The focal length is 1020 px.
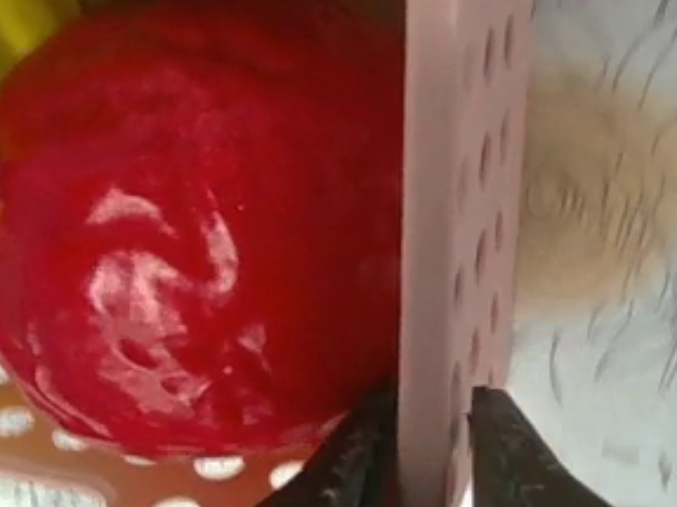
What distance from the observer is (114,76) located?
0.147 meters

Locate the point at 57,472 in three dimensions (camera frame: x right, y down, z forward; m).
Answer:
(-0.050, 0.039, 0.186)

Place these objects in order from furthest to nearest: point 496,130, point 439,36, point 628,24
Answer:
point 628,24 > point 496,130 > point 439,36

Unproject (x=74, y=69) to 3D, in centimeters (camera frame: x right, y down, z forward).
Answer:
(-3.7, -2.6, 15.1)

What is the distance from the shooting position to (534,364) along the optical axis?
7.77 inches

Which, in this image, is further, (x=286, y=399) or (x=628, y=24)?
(x=628, y=24)

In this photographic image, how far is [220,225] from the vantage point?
0.460 ft

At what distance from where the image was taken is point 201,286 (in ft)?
0.464

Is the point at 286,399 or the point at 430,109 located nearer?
the point at 430,109

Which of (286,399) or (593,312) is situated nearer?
(286,399)

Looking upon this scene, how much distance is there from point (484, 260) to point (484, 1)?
0.038m

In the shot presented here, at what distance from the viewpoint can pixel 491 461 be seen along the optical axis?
11.0 centimetres

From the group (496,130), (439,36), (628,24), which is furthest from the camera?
(628,24)

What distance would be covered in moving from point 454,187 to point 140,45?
61 mm

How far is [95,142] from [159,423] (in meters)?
0.041

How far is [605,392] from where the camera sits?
0.194m

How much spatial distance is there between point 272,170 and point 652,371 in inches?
3.54

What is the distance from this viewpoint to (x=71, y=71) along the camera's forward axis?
150 millimetres

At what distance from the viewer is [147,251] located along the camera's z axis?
142 millimetres

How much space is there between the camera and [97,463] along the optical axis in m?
0.186

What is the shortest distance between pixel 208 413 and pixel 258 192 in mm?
33

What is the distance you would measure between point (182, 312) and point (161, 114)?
0.027 metres

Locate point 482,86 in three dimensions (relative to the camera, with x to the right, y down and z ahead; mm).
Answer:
(17, -19, 118)
